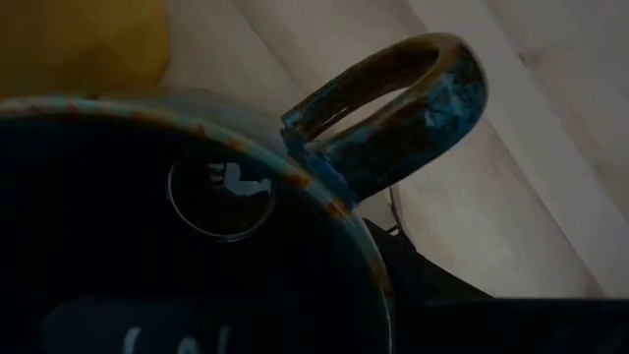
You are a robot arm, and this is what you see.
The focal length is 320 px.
Quick one: how much further out is the point at column 475, row 239 than the point at column 402, row 267 (centimetres)?
Answer:
23.1 centimeters behind.
Based on this photo, what's the distance between the point at column 158, row 81 and the point at column 402, row 267 (centimetres)?
Answer:
Roughly 15.0 centimeters in a straight line.
What depth would a depth sensor at the camera report for the point at column 363, row 80 (centimetres)?
Answer:
Close to 11.2 centimeters.
